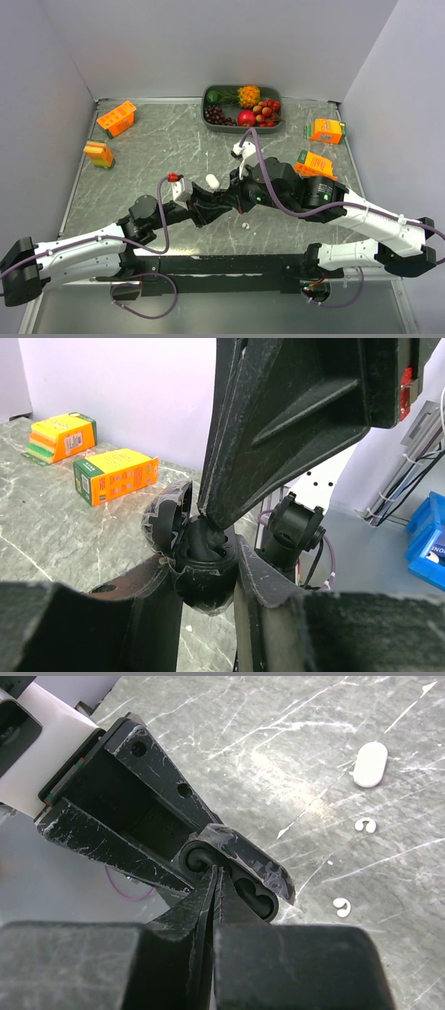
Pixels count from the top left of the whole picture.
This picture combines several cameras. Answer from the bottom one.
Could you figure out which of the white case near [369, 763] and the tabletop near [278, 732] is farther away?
The tabletop is farther.
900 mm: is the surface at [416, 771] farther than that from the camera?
No.
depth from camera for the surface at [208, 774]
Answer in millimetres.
About 503 mm.
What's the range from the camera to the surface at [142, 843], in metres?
Depth: 0.178 m.
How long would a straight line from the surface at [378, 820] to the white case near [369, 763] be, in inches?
roughly 3.3 in
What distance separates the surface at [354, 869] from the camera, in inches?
15.9 in or so.
